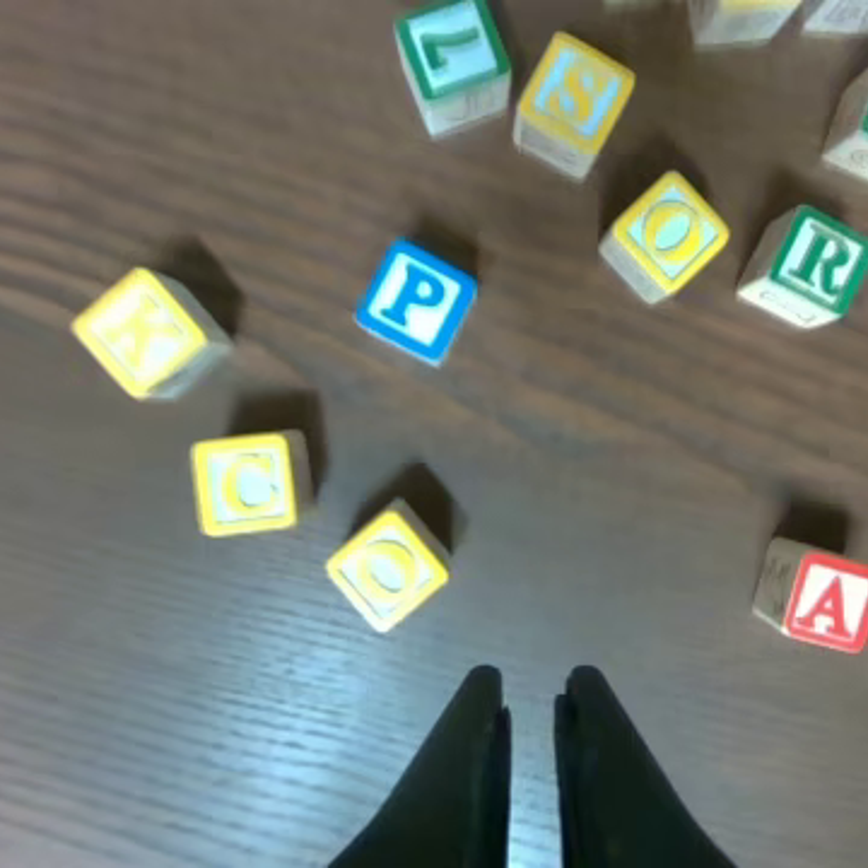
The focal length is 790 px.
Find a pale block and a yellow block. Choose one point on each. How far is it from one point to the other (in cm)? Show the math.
Pale block: at (818, 589), depth: about 26.5 cm
Yellow block: at (389, 575), depth: about 25.4 cm
Difference in the image plane: about 14.3 cm
Depth difference = 26.5 - 25.4 = 1.1 cm
Total distance = sqrt(difference in the image plane^2 + depth difference^2) = sqrt(14.3^2 + 1.1^2) = 14.3 cm
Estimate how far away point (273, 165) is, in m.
0.277
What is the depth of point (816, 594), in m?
0.265
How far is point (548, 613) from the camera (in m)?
0.289
